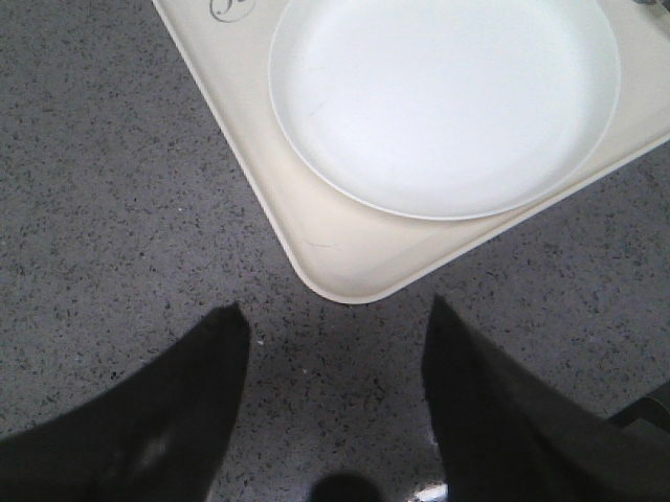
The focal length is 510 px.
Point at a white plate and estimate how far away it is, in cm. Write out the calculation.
Location: (433, 109)
Edges: (274, 109), (613, 109)
Size in pixels = 613 - 274 = 339 px
True size ≈ 17.8 cm
Depth = focal length · true size / size in pixels = 510 · 17.8 / 339 = 26.8 cm
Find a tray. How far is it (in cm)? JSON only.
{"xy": [352, 251], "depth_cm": 26.6}
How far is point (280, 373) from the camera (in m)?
0.25
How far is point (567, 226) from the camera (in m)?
0.26
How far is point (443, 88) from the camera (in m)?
0.29
